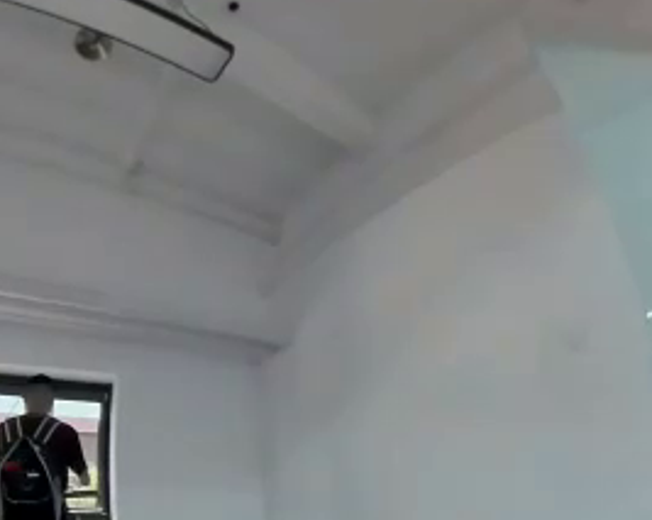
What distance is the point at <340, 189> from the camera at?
The camera is 279.2 cm from the point at <340, 189>.
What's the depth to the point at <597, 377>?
The point at <597, 377> sits about 98.5 cm away.
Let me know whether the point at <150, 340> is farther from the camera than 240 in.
no
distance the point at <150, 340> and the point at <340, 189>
It's about 164.8 cm.
